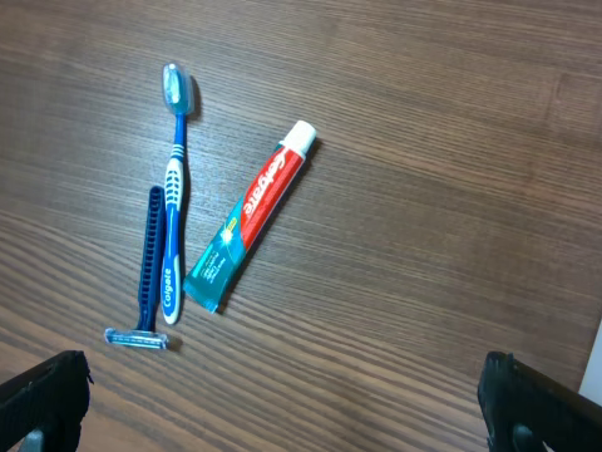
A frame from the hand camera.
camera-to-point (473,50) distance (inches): 11.9
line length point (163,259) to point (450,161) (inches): 8.4
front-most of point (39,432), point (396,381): point (39,432)
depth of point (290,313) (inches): 11.1
